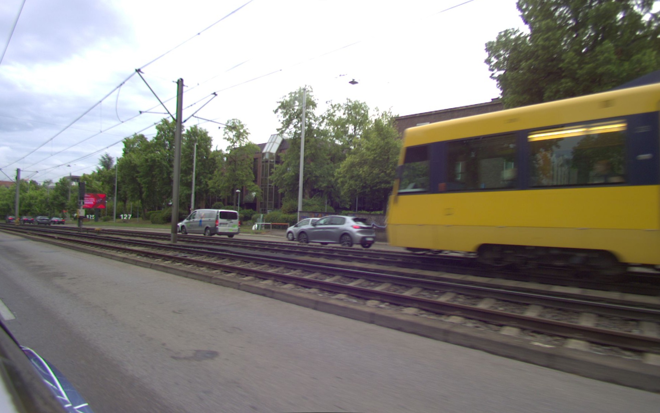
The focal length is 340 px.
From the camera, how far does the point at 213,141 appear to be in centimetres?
4797

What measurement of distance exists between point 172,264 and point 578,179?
10131mm

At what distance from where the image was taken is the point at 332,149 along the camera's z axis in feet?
136

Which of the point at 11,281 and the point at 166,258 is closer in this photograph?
the point at 11,281

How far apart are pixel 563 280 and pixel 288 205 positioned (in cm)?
3490

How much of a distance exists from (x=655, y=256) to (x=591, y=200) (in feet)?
4.18

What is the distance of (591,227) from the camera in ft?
20.0

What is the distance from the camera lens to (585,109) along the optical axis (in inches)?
248

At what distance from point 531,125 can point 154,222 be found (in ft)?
179

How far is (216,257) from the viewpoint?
11.4m

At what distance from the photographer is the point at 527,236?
6796 mm

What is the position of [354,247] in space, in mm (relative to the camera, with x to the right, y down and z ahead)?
(1227, 1699, 14316)

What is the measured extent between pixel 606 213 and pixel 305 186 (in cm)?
2967

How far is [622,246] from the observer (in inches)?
230

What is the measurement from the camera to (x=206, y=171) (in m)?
47.5

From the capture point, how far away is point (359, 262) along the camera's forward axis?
10098 millimetres

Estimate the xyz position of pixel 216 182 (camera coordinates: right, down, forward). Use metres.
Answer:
(-12.90, -2.61, 40.91)

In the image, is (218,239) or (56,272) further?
(218,239)

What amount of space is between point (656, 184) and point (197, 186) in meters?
46.9

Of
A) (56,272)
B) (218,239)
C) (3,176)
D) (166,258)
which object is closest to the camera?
(56,272)

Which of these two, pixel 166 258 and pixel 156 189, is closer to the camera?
pixel 166 258

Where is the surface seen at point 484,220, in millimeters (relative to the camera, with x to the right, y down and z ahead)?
(3373, 310, 7270)

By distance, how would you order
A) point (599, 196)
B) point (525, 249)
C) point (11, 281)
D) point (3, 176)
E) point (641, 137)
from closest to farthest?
point (599, 196), point (525, 249), point (641, 137), point (11, 281), point (3, 176)
